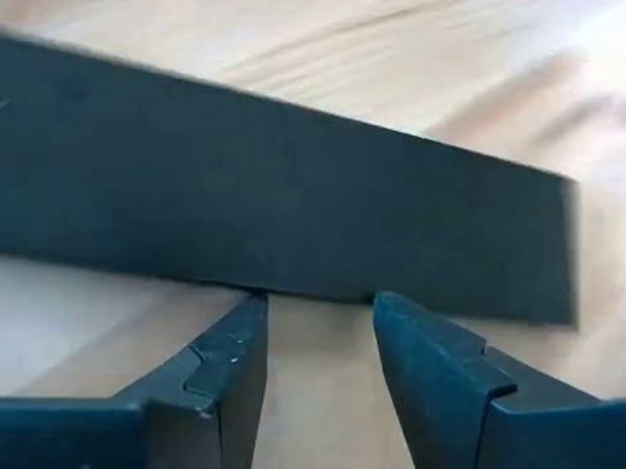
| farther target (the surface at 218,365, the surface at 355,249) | The surface at 355,249 |
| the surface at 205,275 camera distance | 9.8 centimeters |
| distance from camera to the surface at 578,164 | 16.1 centimeters |
